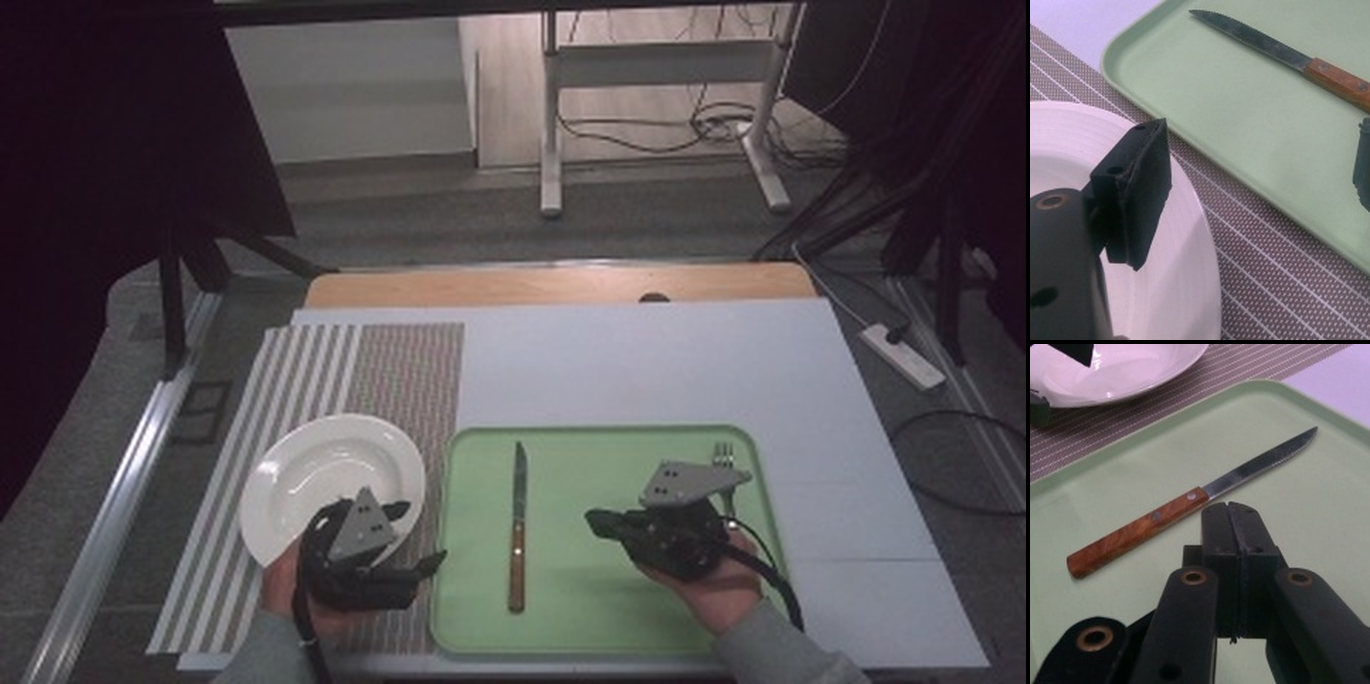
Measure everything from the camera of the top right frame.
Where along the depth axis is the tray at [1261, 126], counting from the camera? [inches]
7.1 inches
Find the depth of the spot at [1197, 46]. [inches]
8.8 inches
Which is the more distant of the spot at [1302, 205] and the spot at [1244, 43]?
the spot at [1244, 43]
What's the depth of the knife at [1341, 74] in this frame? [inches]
6.9 inches
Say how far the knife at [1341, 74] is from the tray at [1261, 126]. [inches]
2.3 inches
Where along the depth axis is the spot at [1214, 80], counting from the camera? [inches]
8.1 inches
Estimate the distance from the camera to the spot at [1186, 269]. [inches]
4.8 inches
